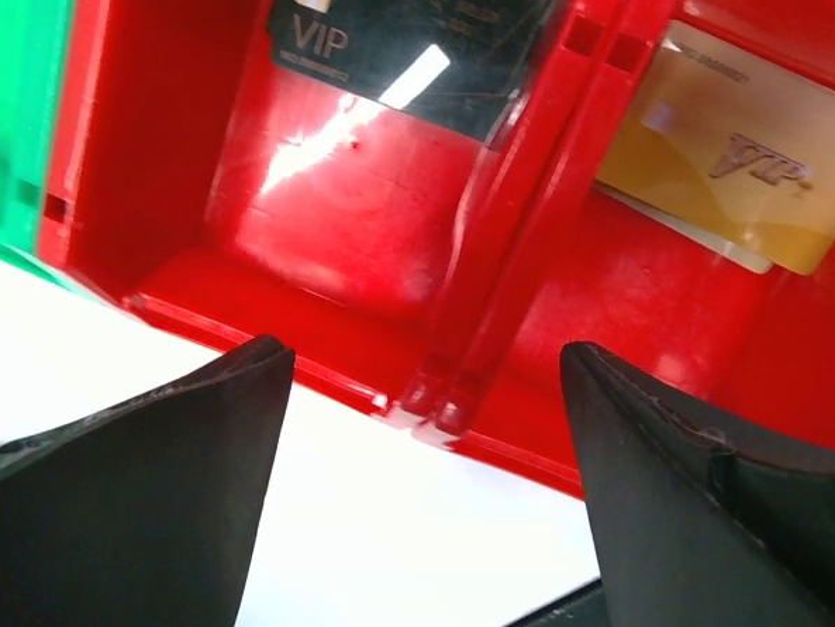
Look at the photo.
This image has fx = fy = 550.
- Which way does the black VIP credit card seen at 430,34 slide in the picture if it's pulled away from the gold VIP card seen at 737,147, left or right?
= left
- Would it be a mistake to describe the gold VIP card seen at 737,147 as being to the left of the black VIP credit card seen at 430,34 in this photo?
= yes
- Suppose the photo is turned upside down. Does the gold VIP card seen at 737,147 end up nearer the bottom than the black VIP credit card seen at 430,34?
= no
